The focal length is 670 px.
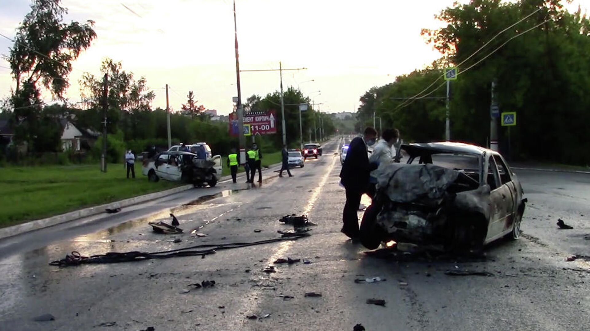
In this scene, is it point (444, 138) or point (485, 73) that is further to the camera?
point (444, 138)

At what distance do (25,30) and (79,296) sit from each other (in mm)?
57433

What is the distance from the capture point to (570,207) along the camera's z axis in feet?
51.0

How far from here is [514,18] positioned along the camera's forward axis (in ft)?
139

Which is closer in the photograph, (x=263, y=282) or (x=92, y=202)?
(x=263, y=282)

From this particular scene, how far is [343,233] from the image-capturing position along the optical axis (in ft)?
38.2

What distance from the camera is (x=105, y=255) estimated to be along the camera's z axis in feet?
33.7

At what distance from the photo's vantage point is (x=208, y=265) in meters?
9.24

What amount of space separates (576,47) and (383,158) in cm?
3392

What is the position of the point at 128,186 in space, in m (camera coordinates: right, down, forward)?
(-7.11, 0.92, 28.80)

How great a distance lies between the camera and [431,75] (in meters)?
71.9

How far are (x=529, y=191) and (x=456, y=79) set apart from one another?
94.2 ft

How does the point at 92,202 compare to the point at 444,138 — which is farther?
the point at 444,138

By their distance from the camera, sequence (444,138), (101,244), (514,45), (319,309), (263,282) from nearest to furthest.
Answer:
(319,309), (263,282), (101,244), (514,45), (444,138)

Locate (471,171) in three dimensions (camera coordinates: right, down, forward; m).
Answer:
(2.84, 0.09, 10.83)

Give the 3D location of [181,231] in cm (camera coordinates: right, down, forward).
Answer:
(-220, 128, 1302)

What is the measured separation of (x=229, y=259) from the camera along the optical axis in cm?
970

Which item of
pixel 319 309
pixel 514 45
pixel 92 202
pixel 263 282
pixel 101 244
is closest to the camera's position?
pixel 319 309

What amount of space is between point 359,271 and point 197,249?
3.21 metres

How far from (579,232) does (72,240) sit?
9204 mm

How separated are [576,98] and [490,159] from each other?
34.4 metres

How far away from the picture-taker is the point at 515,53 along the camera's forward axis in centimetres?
4112

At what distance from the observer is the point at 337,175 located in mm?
35656
